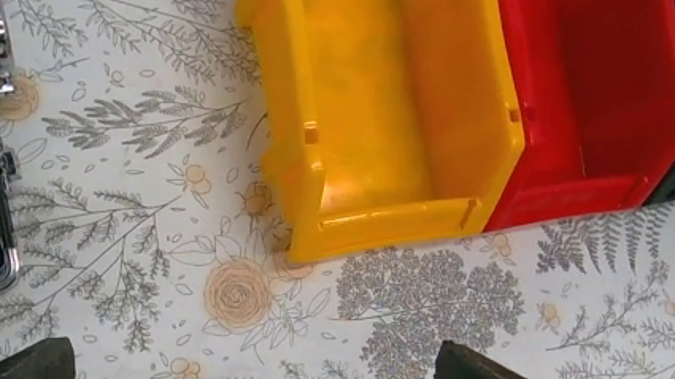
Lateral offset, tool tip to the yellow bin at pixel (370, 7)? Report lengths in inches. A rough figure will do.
3 inches right, roughly.
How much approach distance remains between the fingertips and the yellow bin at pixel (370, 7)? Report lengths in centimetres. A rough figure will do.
29 centimetres along the approach axis.
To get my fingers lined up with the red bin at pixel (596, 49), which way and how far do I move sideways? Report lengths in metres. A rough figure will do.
Close to 0.22 metres right.
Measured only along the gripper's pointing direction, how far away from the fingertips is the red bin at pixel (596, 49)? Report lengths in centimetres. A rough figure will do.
The red bin at pixel (596, 49): 29 centimetres.
